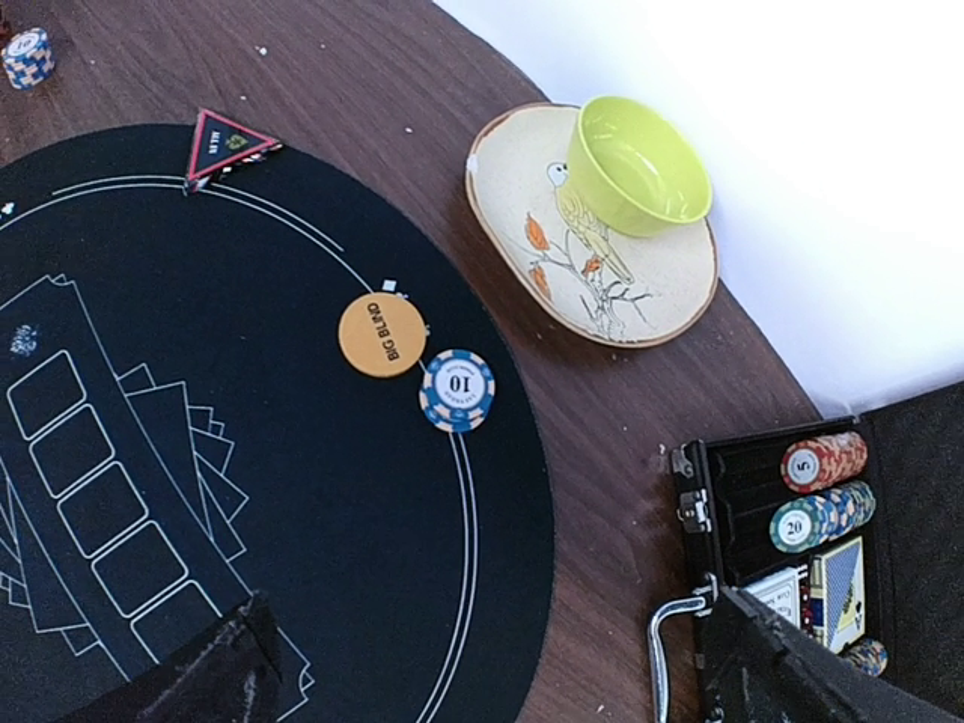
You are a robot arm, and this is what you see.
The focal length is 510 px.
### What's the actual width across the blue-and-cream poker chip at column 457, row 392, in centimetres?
approximately 3.9 centimetres

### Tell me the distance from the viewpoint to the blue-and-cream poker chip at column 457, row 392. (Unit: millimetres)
approximately 279 millimetres

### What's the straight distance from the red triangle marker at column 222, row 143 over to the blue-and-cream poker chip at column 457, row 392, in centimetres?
approximately 21.3 centimetres

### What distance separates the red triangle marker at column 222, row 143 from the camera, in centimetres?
approximately 26.9 centimetres

